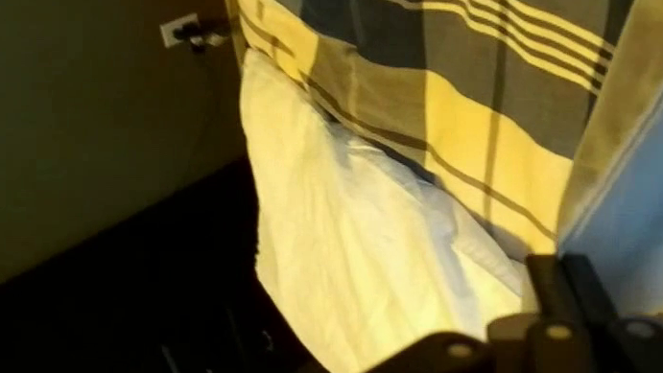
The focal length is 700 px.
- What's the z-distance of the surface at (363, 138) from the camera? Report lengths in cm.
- ~68.9 cm
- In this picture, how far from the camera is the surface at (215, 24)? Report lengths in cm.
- ~210.1 cm
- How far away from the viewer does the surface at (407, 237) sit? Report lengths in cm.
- ~64.4 cm
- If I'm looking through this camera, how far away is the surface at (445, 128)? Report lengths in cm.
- ~59.0 cm
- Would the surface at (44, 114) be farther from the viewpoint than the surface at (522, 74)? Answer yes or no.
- Yes
